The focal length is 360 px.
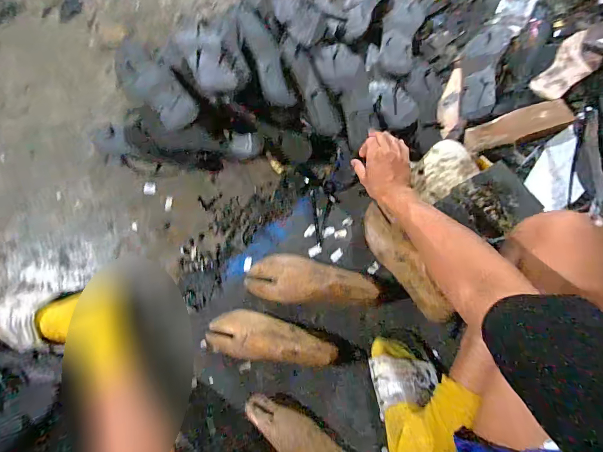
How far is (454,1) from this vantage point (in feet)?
2.666

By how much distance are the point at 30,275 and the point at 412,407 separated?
0.741 meters

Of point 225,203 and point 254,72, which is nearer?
point 254,72

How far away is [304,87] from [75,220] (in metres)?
0.544

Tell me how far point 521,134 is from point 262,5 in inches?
22.57

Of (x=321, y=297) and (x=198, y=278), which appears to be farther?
(x=198, y=278)

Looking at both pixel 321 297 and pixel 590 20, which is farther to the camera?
pixel 590 20

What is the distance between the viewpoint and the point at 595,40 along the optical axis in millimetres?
751

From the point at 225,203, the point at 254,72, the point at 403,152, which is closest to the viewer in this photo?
the point at 403,152

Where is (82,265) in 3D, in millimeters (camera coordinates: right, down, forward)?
(-434, 77, 741)

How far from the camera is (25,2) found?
0.882 metres

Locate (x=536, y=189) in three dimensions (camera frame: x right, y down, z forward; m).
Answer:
(0.445, -0.069, 0.669)

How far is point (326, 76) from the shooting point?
68.5 cm

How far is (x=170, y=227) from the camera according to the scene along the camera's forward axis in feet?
2.492

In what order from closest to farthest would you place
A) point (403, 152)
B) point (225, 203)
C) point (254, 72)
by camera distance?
point (403, 152), point (254, 72), point (225, 203)

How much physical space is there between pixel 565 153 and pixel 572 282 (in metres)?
0.406

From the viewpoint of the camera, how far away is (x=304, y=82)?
0.679 meters

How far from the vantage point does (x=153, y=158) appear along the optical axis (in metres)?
0.767

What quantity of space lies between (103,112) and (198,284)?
0.420 metres

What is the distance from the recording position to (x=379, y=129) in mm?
685

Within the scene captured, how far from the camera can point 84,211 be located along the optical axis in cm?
77.1

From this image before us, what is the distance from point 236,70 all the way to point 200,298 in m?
0.442

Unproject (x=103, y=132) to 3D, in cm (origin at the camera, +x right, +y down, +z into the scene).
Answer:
(-41.8, -19.8, 77.4)
